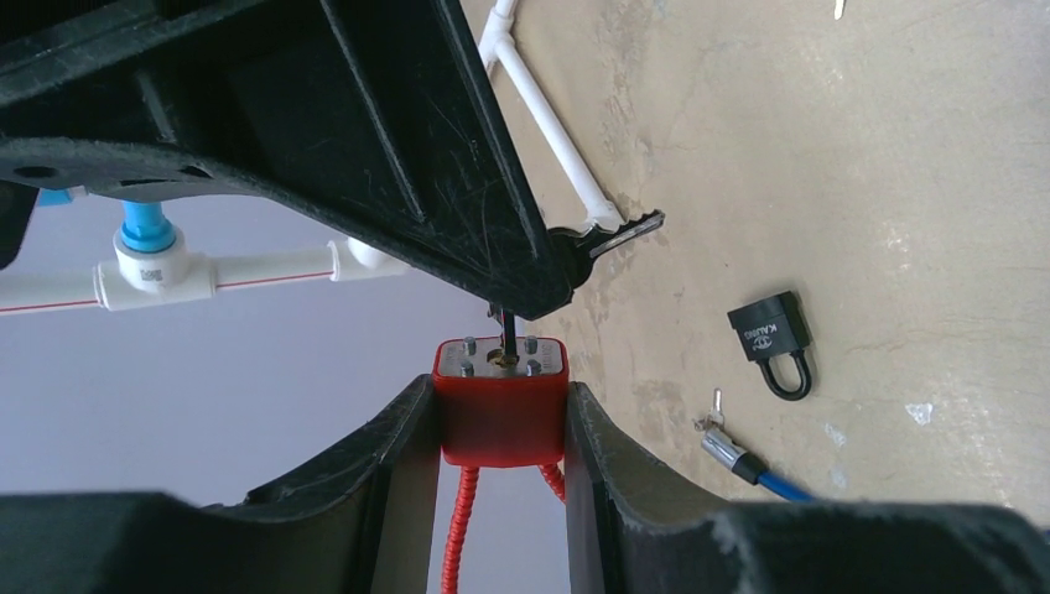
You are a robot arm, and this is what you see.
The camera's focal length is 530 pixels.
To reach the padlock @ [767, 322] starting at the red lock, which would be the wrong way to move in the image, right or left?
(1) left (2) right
1

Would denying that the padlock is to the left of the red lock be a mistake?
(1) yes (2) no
2

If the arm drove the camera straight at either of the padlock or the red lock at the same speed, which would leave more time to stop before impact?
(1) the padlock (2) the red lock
1

